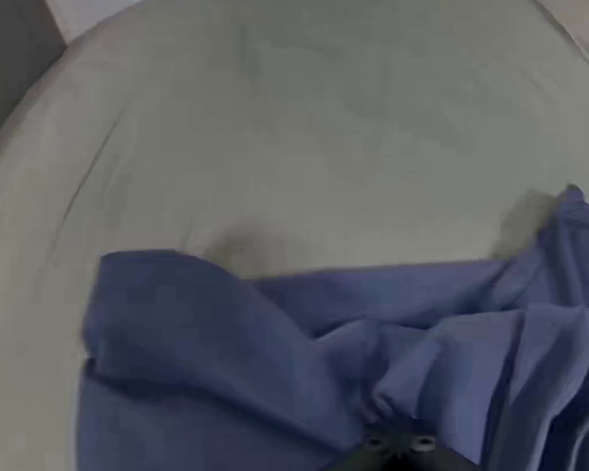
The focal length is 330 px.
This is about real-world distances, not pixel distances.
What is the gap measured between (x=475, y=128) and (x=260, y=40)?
9.04 inches

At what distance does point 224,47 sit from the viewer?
311mm

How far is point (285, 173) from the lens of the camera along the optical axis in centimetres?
18.9

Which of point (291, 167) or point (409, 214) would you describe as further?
point (291, 167)

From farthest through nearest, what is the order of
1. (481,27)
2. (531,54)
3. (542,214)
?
(481,27) → (531,54) → (542,214)

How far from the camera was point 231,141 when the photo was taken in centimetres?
21.6

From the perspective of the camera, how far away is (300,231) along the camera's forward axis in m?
0.165

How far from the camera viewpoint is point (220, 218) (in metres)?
0.182

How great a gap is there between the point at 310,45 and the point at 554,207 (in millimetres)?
244

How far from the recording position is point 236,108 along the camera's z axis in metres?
0.238

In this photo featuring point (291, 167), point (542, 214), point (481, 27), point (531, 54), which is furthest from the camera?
point (481, 27)

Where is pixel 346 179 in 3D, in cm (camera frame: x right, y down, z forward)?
(2.7, -3.0, 17.7)

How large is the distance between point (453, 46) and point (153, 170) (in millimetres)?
262

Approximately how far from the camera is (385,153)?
183 mm

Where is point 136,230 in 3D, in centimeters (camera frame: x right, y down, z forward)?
(-9.8, -0.6, 19.5)

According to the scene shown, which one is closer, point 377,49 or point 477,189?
point 477,189

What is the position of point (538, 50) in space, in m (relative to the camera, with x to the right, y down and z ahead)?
(0.219, -0.200, 0.237)

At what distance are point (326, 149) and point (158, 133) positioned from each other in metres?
0.140

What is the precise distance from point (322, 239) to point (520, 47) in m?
0.284

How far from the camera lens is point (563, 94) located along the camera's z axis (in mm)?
194

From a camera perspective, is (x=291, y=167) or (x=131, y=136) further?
(x=131, y=136)

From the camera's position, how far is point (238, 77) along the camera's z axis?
10.44 inches

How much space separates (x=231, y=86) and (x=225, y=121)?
0.049 metres
